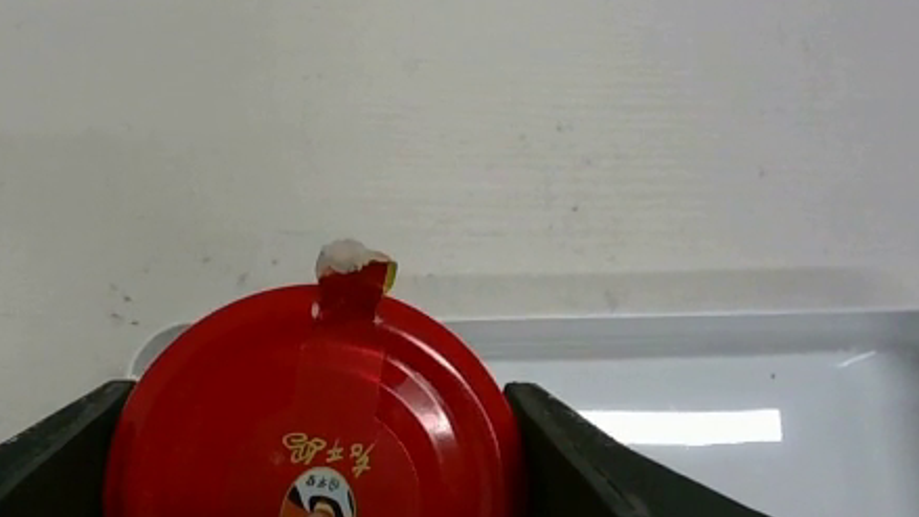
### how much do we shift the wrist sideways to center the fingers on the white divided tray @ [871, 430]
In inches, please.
Right by 7.2 inches

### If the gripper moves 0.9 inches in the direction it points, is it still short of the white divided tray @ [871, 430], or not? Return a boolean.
True

